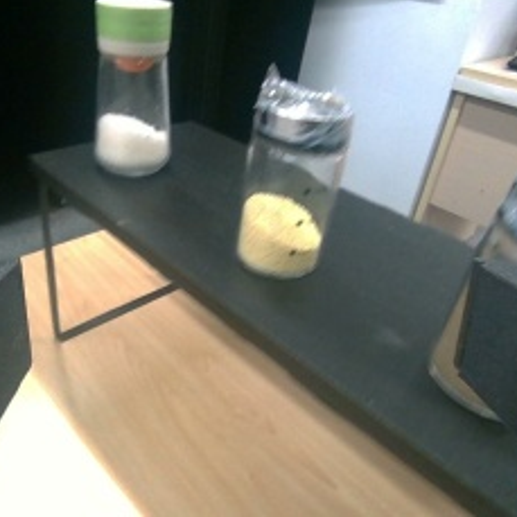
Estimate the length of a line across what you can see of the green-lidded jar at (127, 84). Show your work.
Physical size ≈ 5.6 cm
Opposite edges: (98, 84), (165, 84)
Apparent size = 165 - 98 = 67 px
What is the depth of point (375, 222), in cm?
37.7
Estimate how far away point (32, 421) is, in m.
0.498
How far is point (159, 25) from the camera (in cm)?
37.3
